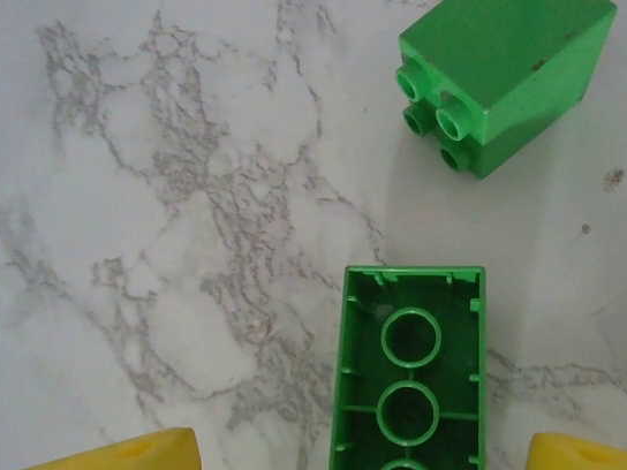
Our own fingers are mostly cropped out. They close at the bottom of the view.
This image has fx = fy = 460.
Please find the distance between the green lego near column 492, row 69 and the gripper's fingertips. Use a full sentence. The green lego near column 492, row 69 sits 8.8 centimetres from the gripper's fingertips.
